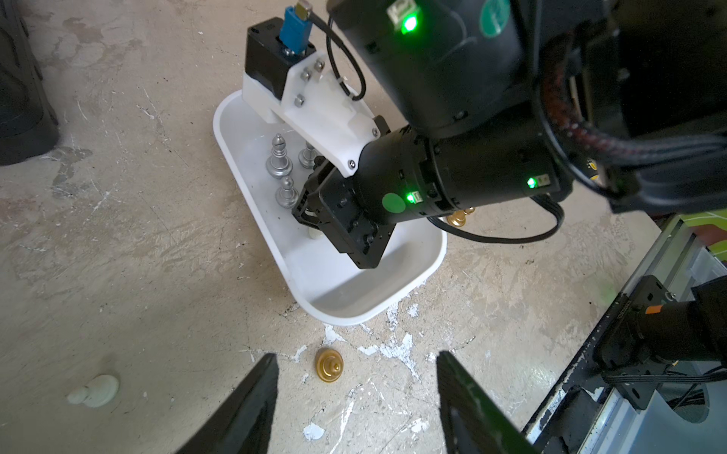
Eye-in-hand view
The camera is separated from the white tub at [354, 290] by 0.273 meters.
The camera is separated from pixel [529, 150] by 0.106 meters.
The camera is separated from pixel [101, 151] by 0.263 meters.
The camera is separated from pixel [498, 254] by 0.347 meters.
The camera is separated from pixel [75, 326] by 0.206 meters.
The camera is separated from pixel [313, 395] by 0.230 meters.
